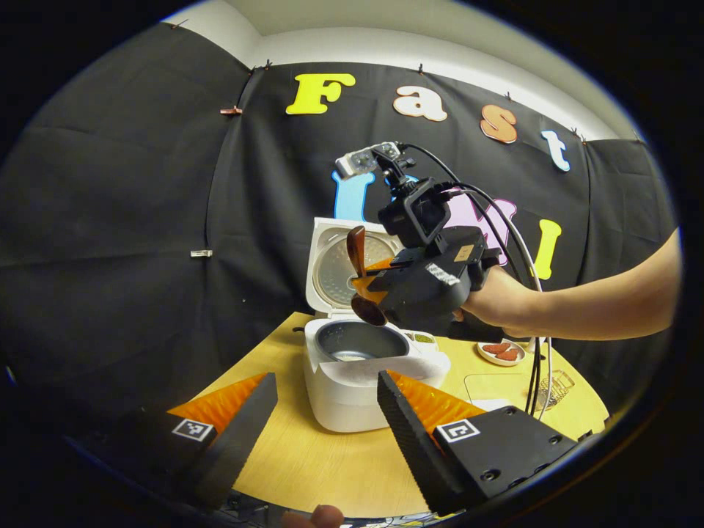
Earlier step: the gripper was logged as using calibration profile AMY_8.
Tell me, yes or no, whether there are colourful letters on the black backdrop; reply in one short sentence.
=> Yes, colourful letters are fixed to the black backdrop.
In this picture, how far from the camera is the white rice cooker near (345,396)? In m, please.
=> 0.292 m
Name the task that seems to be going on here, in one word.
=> Cooking
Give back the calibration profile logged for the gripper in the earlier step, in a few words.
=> Calibration profile AMY_8
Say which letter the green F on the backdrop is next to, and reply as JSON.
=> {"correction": "The F is yellow, not green", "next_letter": "a"}
